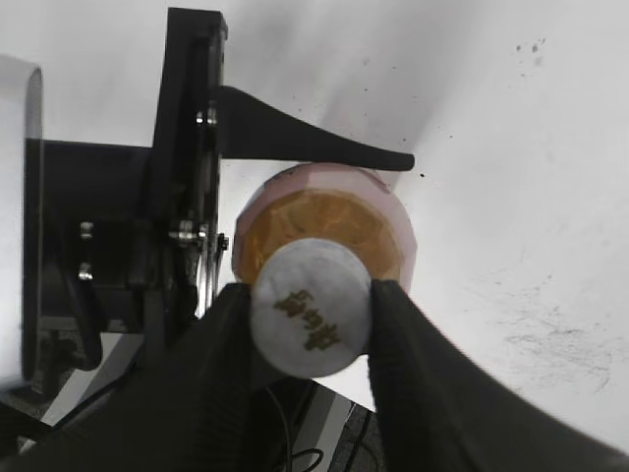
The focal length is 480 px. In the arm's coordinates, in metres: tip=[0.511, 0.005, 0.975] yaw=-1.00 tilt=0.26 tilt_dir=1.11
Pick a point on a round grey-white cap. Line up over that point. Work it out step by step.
Round grey-white cap: at (312, 308)
Spot straight below the gripper: (312, 319)
Gap right in the picture ≈ 0.001 m
Gap up in the picture ≈ 0.009 m
Picture right, in the arm's axes = (cos(yaw), sin(yaw)) = (cos(-1.00), sin(-1.00)) = (0.540, -0.841)
Picture up, in the arm's axes = (-sin(yaw), cos(yaw)) = (0.841, 0.540)
Move = gap right × picture right + gap up × picture up = 0.001 × (0.540, -0.841) + 0.009 × (0.841, 0.540) = (0.008, 0.004) m
New position = tip + move = (0.511, 0.005) + (0.008, 0.004) = (0.519, 0.009) m
Length of the move = √(0.008² + 0.004²) = 0.009 m
Lined up already (within 0.02 m)? 0.009 < 0.02, so yes
